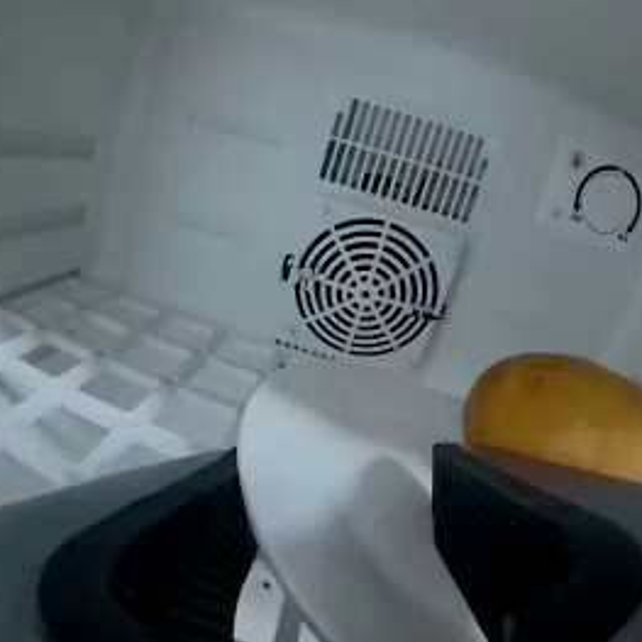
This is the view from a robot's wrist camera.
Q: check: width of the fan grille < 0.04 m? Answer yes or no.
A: no
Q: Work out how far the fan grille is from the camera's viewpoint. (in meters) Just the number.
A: 0.183
